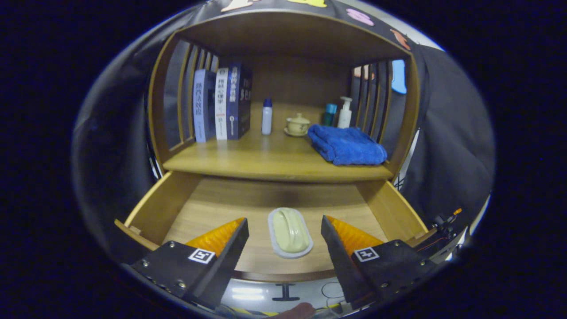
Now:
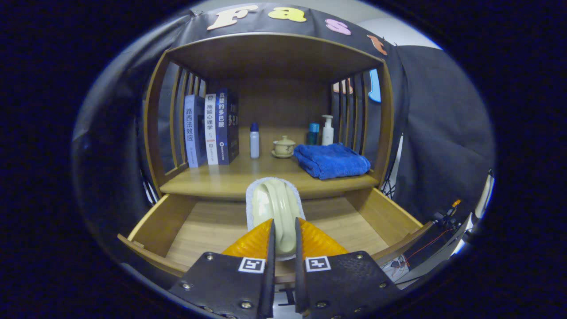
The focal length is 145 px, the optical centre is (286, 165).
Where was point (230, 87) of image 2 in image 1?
[244, 63]
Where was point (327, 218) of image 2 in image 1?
[335, 205]
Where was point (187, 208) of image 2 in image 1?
[191, 185]
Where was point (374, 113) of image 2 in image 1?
[395, 103]
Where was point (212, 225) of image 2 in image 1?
[215, 205]
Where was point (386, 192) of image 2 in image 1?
[395, 185]
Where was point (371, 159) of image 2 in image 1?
[388, 150]
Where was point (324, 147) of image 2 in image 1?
[341, 130]
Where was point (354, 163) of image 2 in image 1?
[371, 151]
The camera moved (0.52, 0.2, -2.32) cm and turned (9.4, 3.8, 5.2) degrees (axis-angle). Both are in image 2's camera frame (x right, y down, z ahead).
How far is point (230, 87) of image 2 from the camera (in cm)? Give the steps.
In image 1: (244, 63)
Lens distortion: too large to triangulate
Estimated depth ≈ 47.3 cm
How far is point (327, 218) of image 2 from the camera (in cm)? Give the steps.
In image 1: (335, 205)
Lens distortion: too large to triangulate
Estimated depth ≈ 34.9 cm
